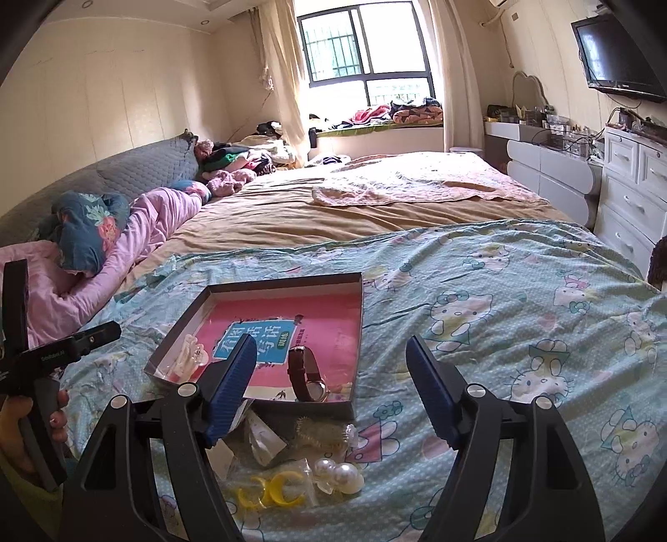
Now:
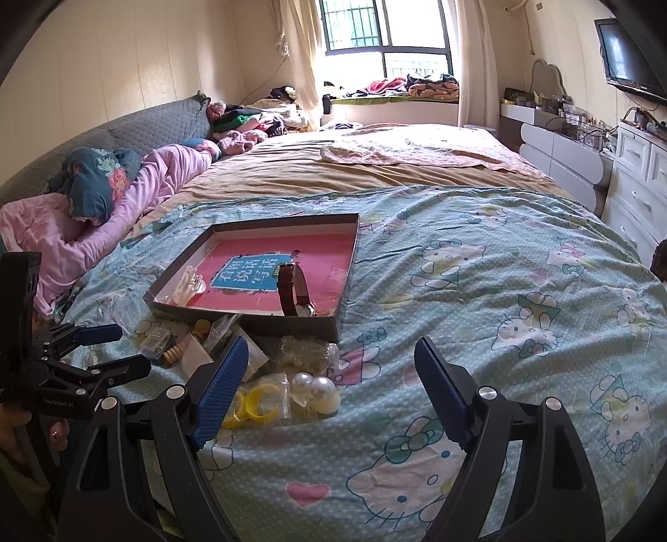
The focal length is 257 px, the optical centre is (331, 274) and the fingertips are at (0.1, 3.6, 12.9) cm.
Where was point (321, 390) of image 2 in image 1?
[345, 475]
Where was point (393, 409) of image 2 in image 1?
[416, 484]
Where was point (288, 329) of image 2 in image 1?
[302, 410]
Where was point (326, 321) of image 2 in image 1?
[342, 405]
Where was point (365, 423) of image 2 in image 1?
[390, 500]
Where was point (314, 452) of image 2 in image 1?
[343, 529]
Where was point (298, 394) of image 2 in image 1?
[322, 479]
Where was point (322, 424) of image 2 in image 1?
[349, 505]
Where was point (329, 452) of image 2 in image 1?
[358, 528]
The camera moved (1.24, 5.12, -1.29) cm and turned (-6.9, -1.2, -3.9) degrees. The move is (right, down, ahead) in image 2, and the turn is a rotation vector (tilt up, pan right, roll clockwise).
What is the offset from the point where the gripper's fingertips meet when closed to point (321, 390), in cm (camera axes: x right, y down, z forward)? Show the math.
Same point in image 1: (345, 475)
Lens distortion: too large to triangulate
Estimated depth ≈ 19.0 cm
Right of the camera ≈ -0.8 cm
Down from the camera ≈ 9.3 cm
From the fingertips = (right, down, depth) − fingertips = (-0.8, 9.3, 19.0) − (0.1, 3.6, 12.9) = (-0.9, 5.7, 6.1) cm
Between the fingers? no
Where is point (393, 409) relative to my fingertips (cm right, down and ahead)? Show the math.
Same point in image 1: (416, 484)
Lens distortion: too large to triangulate
Estimated depth ≈ 18.3 cm
Right of the camera ≈ 5.0 cm
Down from the camera ≈ 11.0 cm
From the fingertips = (right, down, depth) − fingertips = (5.0, 11.0, 18.3) − (0.1, 3.6, 12.9) = (4.9, 7.4, 5.4) cm
Between the fingers? no
